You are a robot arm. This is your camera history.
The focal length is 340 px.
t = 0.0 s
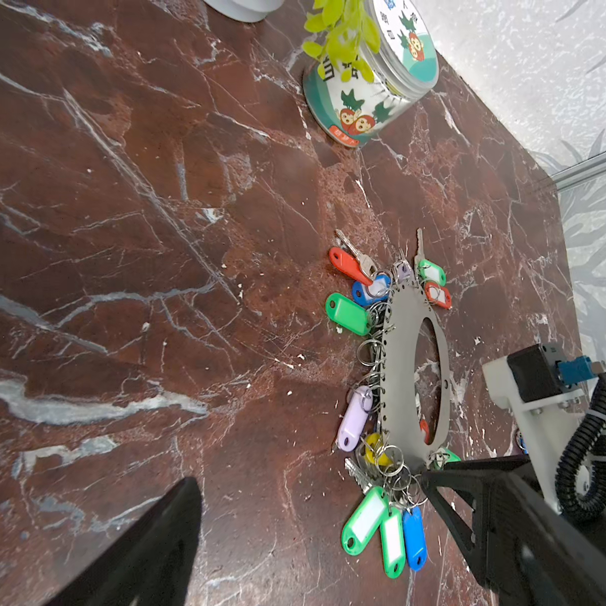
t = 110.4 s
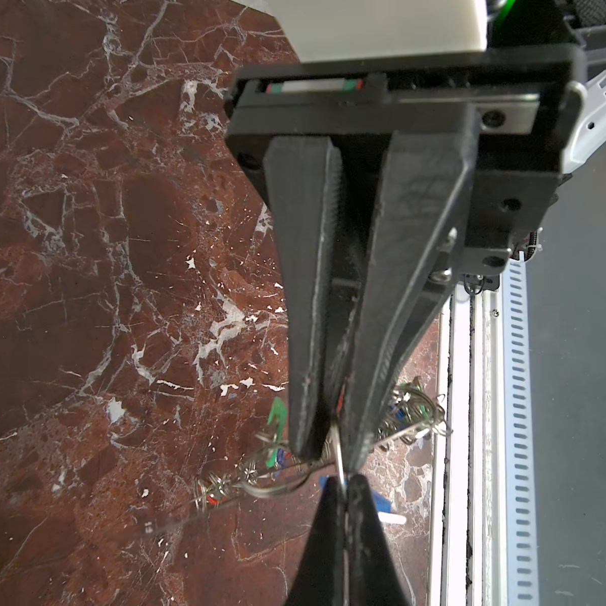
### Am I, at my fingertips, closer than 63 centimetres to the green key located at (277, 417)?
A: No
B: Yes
B

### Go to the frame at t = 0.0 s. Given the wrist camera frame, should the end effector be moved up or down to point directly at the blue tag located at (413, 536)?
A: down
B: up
A

